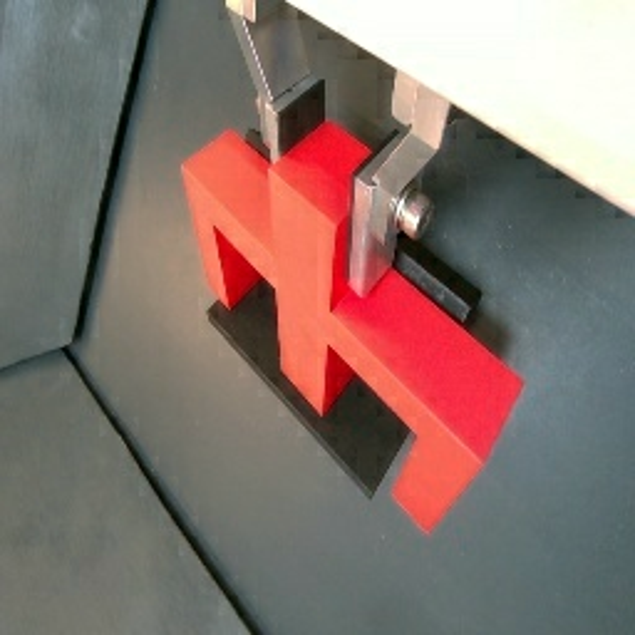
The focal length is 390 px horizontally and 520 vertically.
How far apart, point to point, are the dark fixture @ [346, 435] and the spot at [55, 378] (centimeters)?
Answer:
29.5
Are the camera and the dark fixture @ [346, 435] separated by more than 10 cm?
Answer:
Yes.
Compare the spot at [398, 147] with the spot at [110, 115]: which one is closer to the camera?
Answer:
spot at [398, 147]
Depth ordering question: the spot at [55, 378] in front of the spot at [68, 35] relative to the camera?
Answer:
No.
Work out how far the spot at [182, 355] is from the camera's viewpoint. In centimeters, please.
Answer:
29.4
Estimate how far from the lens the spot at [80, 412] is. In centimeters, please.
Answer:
33.9
